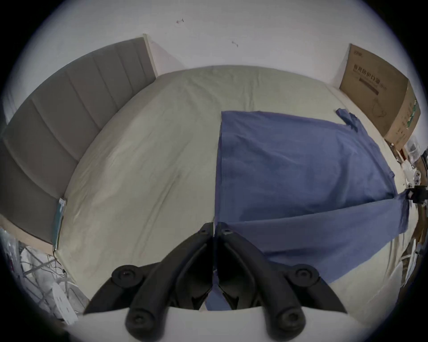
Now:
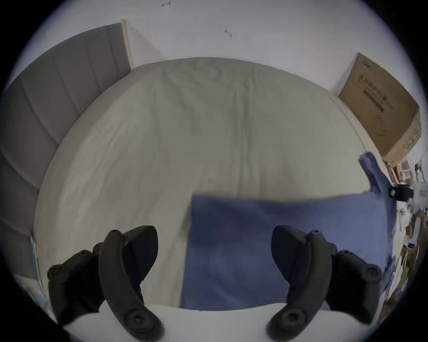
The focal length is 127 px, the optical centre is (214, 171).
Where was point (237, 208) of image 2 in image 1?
[246, 139]
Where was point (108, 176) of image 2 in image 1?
[162, 132]
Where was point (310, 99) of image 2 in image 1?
[304, 90]
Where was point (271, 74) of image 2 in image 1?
[272, 75]
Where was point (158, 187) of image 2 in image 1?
[199, 133]
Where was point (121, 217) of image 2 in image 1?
[174, 149]
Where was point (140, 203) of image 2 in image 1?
[188, 141]
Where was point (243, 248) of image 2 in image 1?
[252, 157]
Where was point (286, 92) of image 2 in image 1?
[282, 86]
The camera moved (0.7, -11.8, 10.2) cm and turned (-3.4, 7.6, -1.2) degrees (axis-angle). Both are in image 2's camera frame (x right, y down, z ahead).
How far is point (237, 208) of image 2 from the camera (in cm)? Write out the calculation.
In image 1: (246, 139)
Lens distortion: small
Without the rotation = (246, 139) rotated by (3.4, -7.6, 1.2) degrees = (230, 132)
Parallax in y = 132 − 208 = -76 px
Pixels from centre = 132 − 171 = -39 px
Depth = (focal length × move down − pixels from centre × move ahead) ÷ parallax = (127 × (-11.8) − (-39) × 10.2) ÷ (-76) = (-1498.6 − (-397.8)) ÷ (-76) = -1100.8 ÷ (-76) = 14.5 cm
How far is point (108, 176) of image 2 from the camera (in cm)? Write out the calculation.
In image 1: (162, 132)
Lens distortion: too large to triangulate
Depth by eye ≈ 15.1 cm
